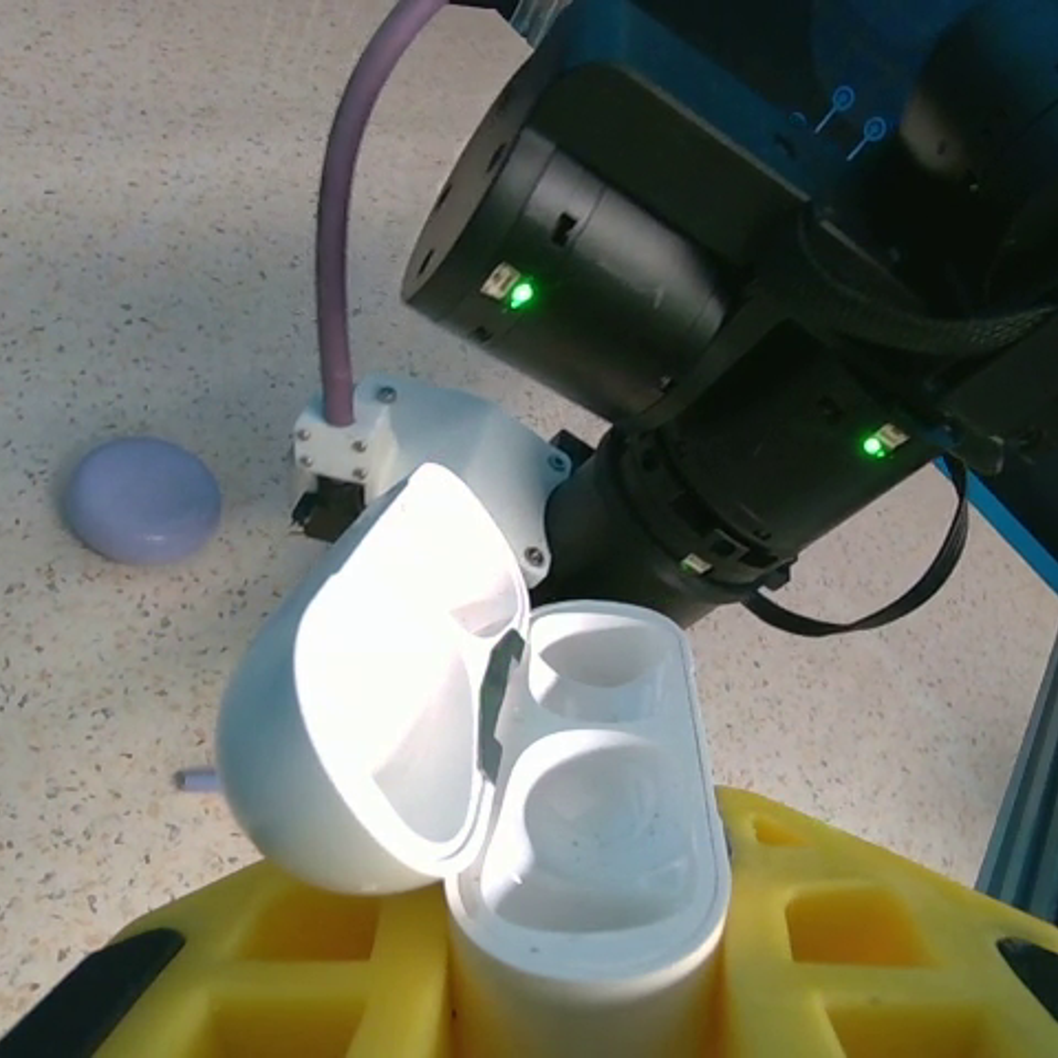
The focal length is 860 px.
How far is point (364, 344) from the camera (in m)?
0.422
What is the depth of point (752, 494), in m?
0.203
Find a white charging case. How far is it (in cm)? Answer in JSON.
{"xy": [424, 732], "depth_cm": 6.9}
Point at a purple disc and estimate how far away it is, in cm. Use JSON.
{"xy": [139, 501], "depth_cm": 29.1}
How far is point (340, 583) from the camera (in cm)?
6.7
